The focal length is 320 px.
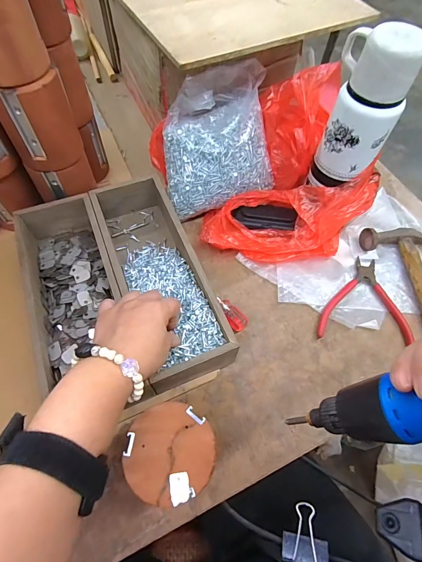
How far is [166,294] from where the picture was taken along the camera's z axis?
387mm

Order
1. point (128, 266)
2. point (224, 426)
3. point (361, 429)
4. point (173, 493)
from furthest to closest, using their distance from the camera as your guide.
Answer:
point (128, 266)
point (224, 426)
point (173, 493)
point (361, 429)

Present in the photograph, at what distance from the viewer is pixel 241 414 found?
377 millimetres

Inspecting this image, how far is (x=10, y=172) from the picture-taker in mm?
400

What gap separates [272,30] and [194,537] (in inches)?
27.71

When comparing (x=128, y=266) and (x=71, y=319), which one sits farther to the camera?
(x=128, y=266)

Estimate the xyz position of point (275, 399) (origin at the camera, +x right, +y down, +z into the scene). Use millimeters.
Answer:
(78, 143, 387)

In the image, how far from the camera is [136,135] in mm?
616

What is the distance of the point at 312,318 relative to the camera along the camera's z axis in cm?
44.1

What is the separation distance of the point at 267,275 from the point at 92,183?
0.964 ft

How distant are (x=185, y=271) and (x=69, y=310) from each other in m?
0.15

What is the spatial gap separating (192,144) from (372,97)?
8.97 inches

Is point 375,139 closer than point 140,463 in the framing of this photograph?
No

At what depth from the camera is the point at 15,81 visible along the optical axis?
31.9cm

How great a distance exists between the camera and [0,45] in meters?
0.29

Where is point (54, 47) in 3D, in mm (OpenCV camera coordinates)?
(-174, -259, 354)

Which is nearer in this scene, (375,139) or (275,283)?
(375,139)

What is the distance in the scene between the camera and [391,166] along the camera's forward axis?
1.69m

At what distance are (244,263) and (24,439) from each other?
34.7 centimetres

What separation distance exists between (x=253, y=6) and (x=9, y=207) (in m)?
0.43

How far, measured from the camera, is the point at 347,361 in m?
0.41

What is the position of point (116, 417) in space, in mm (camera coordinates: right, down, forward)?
(-68, 98, 231)

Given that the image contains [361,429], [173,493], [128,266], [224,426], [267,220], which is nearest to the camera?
[361,429]
